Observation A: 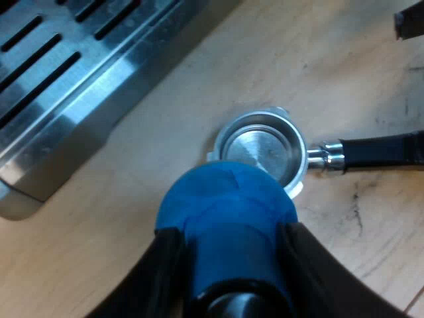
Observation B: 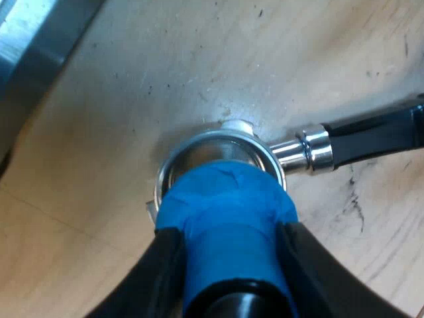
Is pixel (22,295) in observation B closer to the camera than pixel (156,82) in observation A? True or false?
True.
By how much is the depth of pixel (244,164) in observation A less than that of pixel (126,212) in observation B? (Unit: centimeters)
7.5
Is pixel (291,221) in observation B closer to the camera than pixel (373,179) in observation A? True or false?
True.
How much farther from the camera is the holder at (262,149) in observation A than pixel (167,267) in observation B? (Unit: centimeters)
18.1
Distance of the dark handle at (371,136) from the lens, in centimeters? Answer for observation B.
20.1
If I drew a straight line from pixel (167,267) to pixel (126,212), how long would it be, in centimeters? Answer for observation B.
12.7
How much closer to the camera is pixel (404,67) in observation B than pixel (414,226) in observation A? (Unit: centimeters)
7.2
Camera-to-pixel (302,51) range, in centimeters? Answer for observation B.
22.0
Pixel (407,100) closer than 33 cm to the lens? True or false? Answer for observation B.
True.
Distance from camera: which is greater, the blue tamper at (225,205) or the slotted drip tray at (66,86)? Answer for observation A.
slotted drip tray
